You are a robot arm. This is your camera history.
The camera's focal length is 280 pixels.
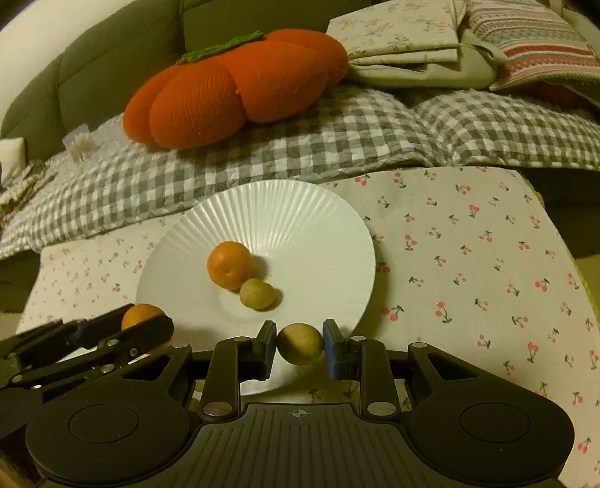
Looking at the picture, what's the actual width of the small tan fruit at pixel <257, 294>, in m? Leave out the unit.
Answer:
0.030
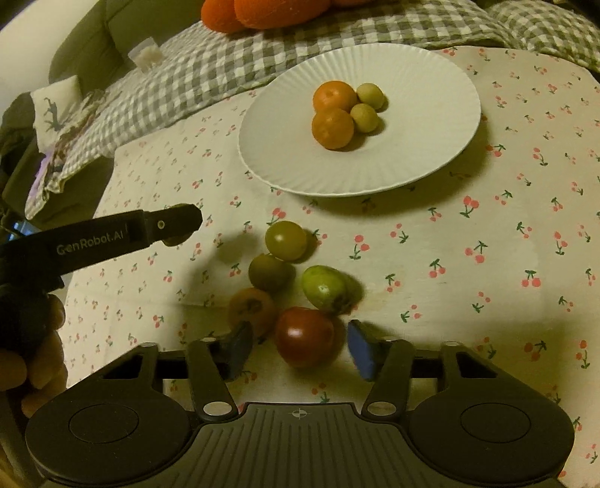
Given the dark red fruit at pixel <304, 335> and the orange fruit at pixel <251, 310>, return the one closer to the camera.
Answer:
dark red fruit
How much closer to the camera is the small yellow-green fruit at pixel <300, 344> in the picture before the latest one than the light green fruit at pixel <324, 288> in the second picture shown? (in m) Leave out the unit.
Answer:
0.047
